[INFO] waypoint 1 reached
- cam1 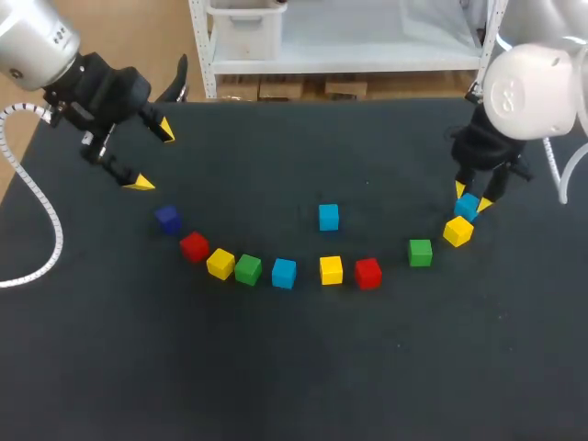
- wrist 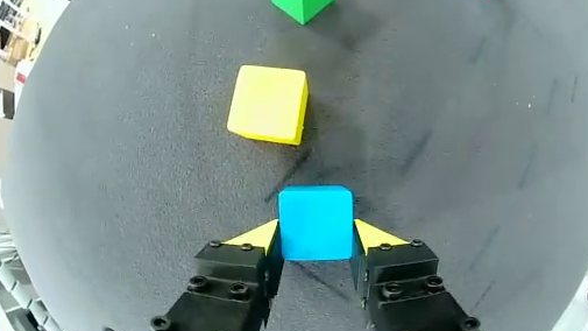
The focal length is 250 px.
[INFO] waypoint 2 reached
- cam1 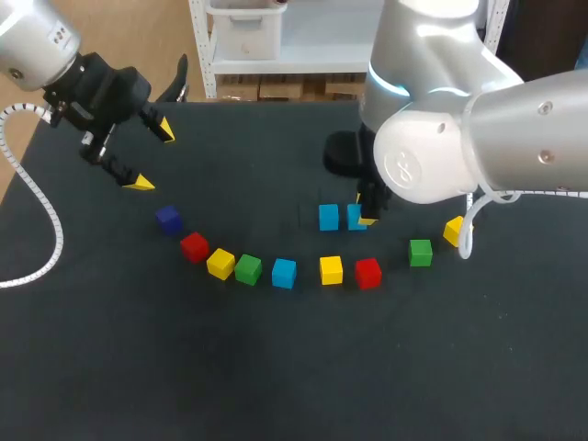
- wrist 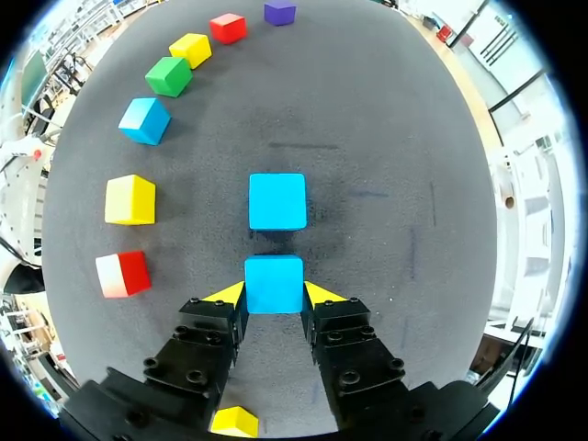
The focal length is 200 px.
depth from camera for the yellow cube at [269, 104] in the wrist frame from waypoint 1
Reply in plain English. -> The yellow cube at [269, 104] in the wrist frame from waypoint 1 sits about 98 millimetres away.
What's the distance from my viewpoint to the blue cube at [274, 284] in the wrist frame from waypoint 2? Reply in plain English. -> It's about 90 millimetres away.
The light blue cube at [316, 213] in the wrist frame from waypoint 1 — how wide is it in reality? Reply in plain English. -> My estimate is 29 millimetres.
